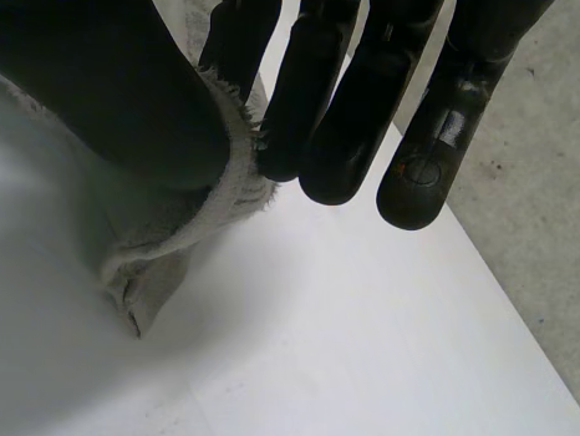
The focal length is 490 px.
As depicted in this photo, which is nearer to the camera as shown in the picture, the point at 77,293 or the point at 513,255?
the point at 77,293

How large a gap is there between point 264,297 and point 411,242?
247 millimetres

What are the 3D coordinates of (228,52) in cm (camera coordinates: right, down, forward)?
(-1.9, -5.2, 15.3)

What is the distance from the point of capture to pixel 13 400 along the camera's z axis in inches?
4.82

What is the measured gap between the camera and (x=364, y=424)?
23.9 cm

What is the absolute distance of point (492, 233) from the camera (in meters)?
0.636

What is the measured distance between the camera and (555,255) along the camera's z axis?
0.605 m

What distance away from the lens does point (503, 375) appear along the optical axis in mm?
443

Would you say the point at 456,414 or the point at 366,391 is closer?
the point at 366,391

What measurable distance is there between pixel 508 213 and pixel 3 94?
589 millimetres

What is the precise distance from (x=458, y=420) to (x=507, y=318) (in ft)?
0.917

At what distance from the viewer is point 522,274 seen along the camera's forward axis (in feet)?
2.049

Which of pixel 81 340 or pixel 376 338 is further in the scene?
pixel 376 338

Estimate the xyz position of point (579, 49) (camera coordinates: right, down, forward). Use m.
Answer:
(0.328, -0.192, 0.572)

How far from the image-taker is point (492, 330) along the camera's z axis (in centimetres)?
49.1

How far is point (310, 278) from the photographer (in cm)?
27.5
